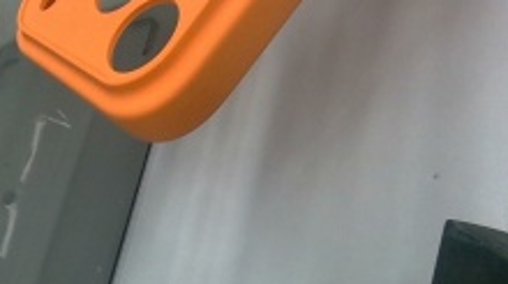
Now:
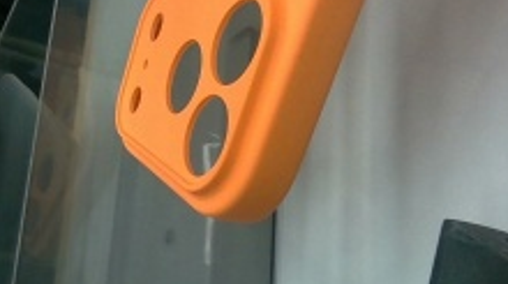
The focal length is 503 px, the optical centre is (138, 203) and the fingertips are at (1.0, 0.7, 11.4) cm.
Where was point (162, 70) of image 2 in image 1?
out of view
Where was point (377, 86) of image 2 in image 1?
[264, 93]
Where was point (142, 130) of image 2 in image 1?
[53, 27]
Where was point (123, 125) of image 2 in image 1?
[27, 22]
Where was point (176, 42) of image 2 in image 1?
out of view
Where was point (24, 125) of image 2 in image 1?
out of view
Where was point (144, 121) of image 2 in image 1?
[58, 19]
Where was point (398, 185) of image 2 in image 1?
[260, 186]
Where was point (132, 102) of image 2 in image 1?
[45, 0]
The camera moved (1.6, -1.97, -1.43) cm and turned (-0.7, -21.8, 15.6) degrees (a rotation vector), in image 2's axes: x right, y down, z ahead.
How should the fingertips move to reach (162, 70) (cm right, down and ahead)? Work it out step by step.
In image 1: out of view, so can't triangulate
Estimated depth ≈ 12.7 cm
Right of the camera = (x - centre x) × depth / focal length = (162 - 138) × 12.7 / 503 = 0.6 cm
Down from the camera = (y - centre y) × depth / focal length = (70 - 203) × 12.7 / 503 = -3.4 cm
From the fingertips = (right, down, depth) - fingertips = (0.6, -3.4, 12.7) - (1.0, 0.7, 11.4) = (-0.4, -4.1, 1.3) cm
If I closed now, would that point be between the fingertips? no
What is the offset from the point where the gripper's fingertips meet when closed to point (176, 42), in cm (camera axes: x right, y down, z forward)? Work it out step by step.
In image 1: out of view, so can't triangulate
Estimated depth ≈ 12.2 cm
Right of the camera = (x - centre x) × depth / focal length = (176 - 138) × 12.2 / 503 = 0.9 cm
Down from the camera = (y - centre y) × depth / focal length = (42 - 203) × 12.2 / 503 = -3.9 cm
From the fingertips = (right, down, depth) - fingertips = (0.9, -3.9, 12.2) - (1.0, 0.7, 11.4) = (-0.1, -4.6, 0.8) cm
If I closed now, would that point be between the fingertips? no
